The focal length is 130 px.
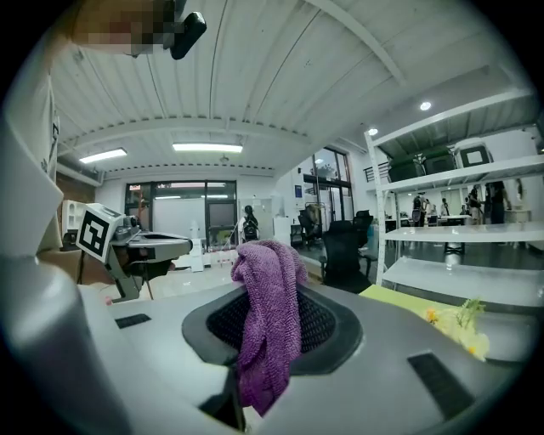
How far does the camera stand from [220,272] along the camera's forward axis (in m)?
2.919

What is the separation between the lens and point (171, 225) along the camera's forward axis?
322.7 centimetres

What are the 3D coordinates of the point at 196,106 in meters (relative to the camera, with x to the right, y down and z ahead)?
(-1.094, -1.597, 1.347)

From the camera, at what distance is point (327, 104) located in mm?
1486

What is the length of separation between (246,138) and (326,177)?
4311 millimetres

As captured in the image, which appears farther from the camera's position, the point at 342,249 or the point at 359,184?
the point at 359,184

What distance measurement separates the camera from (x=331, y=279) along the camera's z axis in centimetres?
142.1

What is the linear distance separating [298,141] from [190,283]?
12.035ft

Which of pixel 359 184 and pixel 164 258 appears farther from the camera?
pixel 359 184

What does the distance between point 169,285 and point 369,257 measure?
355.5cm

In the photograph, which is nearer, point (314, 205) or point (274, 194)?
point (274, 194)

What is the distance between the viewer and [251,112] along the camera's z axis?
1661 mm

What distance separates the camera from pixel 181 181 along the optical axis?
132.59 inches

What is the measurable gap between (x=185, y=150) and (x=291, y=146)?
2.467m

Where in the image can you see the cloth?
[268,318]

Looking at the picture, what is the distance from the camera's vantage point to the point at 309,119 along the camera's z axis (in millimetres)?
1865

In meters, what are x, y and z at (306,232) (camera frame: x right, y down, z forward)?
(0.964, 0.438, 3.581)

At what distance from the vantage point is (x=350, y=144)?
17.187 ft
